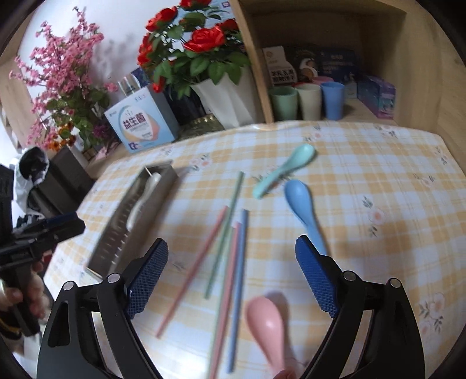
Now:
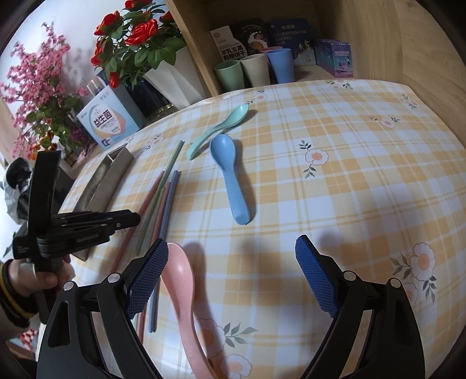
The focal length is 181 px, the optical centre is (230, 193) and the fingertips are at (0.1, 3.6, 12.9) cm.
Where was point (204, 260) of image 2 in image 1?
[288, 309]
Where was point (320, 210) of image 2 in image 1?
[379, 268]
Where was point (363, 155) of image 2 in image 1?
[410, 218]
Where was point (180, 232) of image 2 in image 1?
[260, 281]
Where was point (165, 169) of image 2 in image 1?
[228, 204]
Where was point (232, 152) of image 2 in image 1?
[308, 202]
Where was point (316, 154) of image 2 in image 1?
[376, 213]
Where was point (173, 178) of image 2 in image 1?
[243, 219]
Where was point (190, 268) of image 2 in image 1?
[281, 319]
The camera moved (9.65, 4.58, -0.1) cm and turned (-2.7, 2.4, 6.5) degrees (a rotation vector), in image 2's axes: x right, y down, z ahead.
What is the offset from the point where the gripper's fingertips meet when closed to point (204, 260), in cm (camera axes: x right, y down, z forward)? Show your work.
Match in image 1: (288, 309)
Lens distortion: too large to triangulate
Estimated depth ≈ 17.2 cm
Right of the camera ≈ -2.6 cm
Down from the camera ≈ 6.7 cm
From the fingertips = (right, down, depth) − fingertips = (-2.6, 6.7, 17.2) − (0.1, 3.6, 12.9) = (-2.7, 3.1, 4.3) cm
Between the fingers? no
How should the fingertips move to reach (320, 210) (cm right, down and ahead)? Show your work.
Match in image 1: (379, 268)
Lens distortion: too large to triangulate
Estimated depth ≈ 16.1 cm
Right of the camera ≈ 8.9 cm
Down from the camera ≈ 1.7 cm
From the fingertips = (right, down, depth) − fingertips = (8.9, 1.7, 16.1) − (0.1, 3.6, 12.9) = (8.8, -1.9, 3.2) cm
Between the fingers? no
